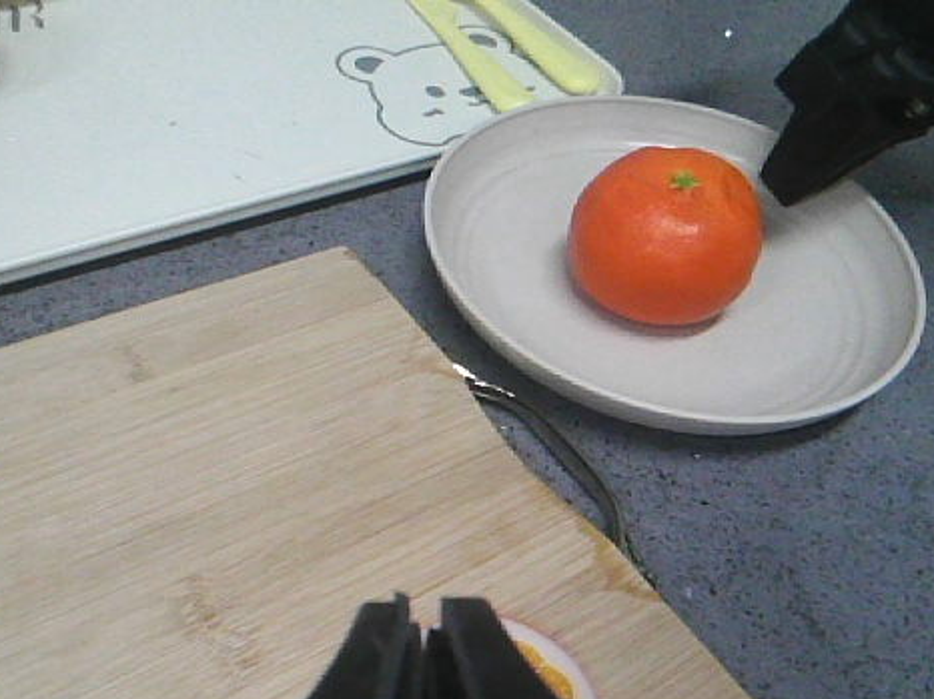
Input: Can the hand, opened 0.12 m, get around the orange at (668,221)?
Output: yes
